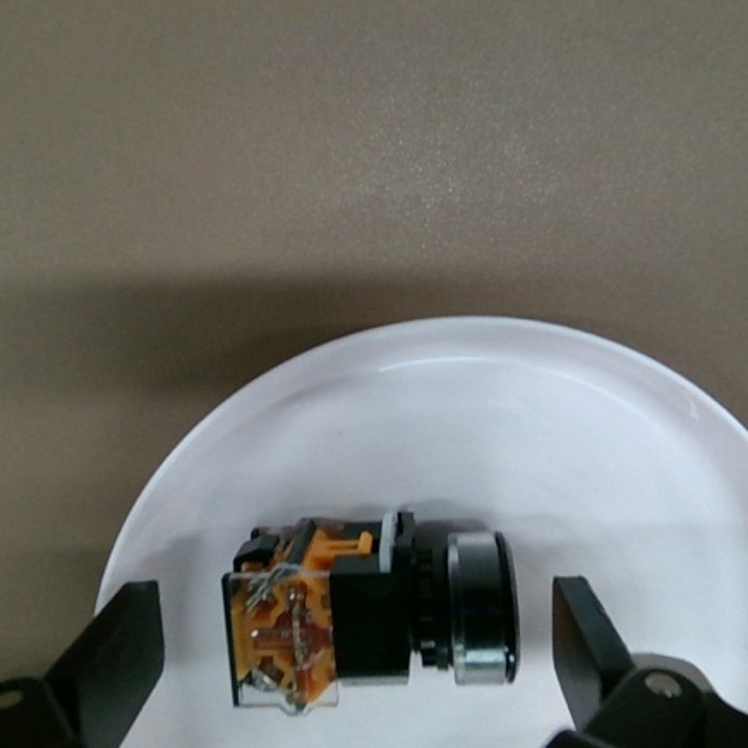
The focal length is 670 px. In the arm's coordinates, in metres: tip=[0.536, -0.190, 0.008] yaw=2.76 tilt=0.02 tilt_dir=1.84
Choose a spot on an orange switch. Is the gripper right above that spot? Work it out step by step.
Orange switch: at (362, 616)
Where the gripper would land: (356, 590)
Offset right in the image ≈ 0.002 m
Offset up in the image ≈ 0.001 m
Image right, in the arm's axes = (cos(yaw), sin(yaw)) = (cos(2.76), sin(2.76)) = (-0.928, 0.372)
Image up, in the arm's axes = (-sin(yaw), cos(yaw)) = (-0.372, -0.928)
Move = offset right × image right + offset up × image up = 0.002 × (-0.928, 0.372) + 0.001 × (-0.372, -0.928) = (-0.002, 0.000) m
Goal = tip + move = (0.536, -0.190) + (-0.002, 0.000) = (0.534, -0.190) m
Distance to move = √((-0.002)² + 0.000²) = 0.002 m
Lined up (within 0.02 m)? 0.002 < 0.02, so yes
